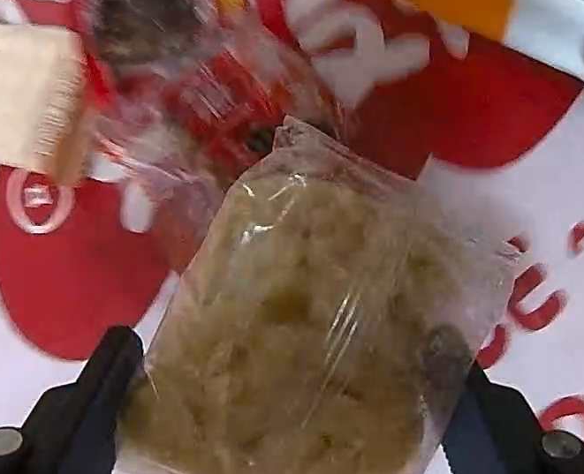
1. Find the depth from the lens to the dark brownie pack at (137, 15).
174 millimeters
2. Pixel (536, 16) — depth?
111 millimeters
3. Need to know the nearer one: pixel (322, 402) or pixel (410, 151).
pixel (322, 402)
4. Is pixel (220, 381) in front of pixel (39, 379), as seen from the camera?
yep
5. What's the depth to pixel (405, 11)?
193 millimeters
